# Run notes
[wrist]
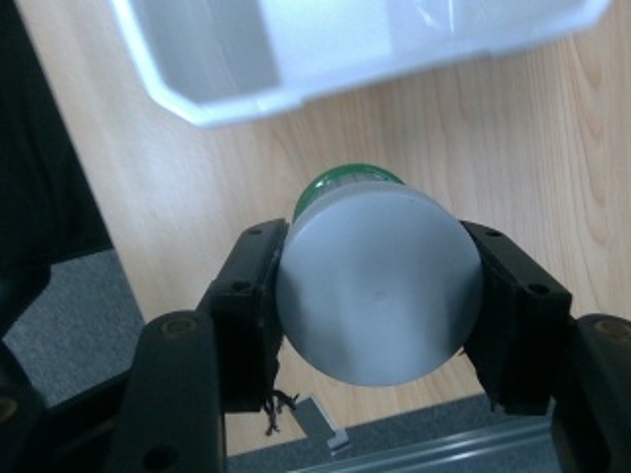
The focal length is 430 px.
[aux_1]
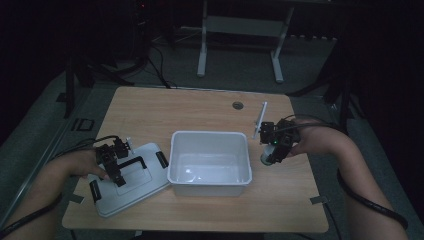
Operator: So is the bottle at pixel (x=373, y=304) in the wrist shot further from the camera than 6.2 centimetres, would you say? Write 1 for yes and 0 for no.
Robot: 1
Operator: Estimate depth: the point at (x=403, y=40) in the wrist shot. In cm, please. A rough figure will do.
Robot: 27 centimetres
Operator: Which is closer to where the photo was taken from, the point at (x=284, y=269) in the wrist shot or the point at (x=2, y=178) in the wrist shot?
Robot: the point at (x=284, y=269) in the wrist shot
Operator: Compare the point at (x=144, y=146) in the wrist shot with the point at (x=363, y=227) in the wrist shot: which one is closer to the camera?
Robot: the point at (x=363, y=227) in the wrist shot
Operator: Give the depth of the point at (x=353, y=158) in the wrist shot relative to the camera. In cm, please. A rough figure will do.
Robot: 29 centimetres
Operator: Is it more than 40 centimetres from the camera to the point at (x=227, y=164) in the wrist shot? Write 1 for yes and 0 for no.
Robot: 0
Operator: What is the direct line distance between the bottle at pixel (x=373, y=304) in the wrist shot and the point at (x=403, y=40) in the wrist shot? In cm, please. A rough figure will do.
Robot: 24 centimetres
